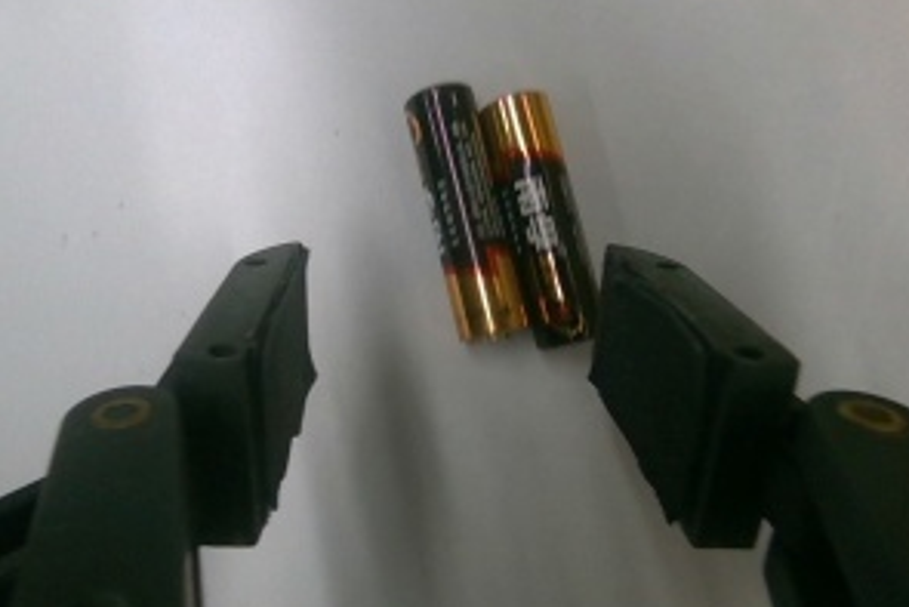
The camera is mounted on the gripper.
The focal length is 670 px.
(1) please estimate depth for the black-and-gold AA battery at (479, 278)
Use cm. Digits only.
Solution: 12.5
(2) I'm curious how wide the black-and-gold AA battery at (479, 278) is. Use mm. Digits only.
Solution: 12
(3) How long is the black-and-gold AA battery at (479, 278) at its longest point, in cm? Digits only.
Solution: 4.9
